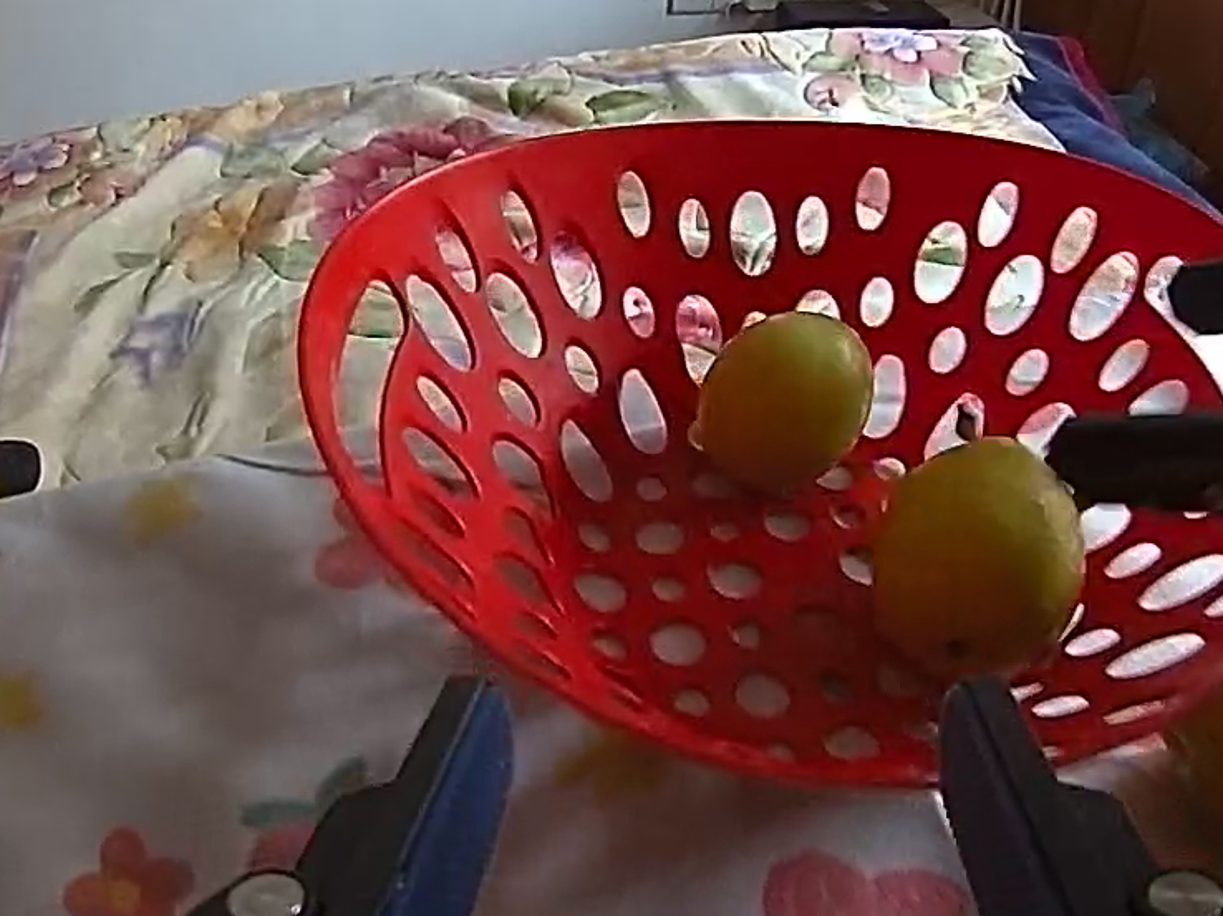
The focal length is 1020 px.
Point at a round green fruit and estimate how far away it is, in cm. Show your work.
Position in the image: (784, 400)
Edge pixels: (734, 480), (838, 320)
Span in the image = sqrt((838 - 734)**2 + (480 - 320)**2) = 191 px
True span ~ 5.7 cm
Distance from the camera = focal length * true span / span in the image = 1020 * 5.7 / 191 = 30.4 cm
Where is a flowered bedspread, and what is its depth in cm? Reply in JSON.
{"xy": [193, 204], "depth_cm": 91.9}
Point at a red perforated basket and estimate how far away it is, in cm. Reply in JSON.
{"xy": [474, 400], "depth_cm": 26.7}
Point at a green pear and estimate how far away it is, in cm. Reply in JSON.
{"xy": [980, 557], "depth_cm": 24.1}
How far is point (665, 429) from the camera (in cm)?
33.2
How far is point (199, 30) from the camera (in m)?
1.630
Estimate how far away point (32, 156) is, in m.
0.947
